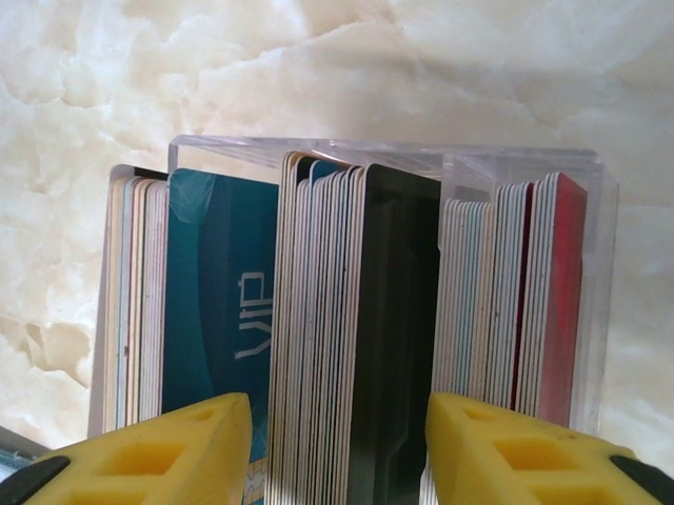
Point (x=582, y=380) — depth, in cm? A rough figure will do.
13
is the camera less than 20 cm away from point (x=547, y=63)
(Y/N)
Y
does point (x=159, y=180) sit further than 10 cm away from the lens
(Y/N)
N
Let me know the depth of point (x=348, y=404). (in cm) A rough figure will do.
9
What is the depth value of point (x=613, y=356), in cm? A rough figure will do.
13
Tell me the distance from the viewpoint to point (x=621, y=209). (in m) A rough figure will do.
0.13
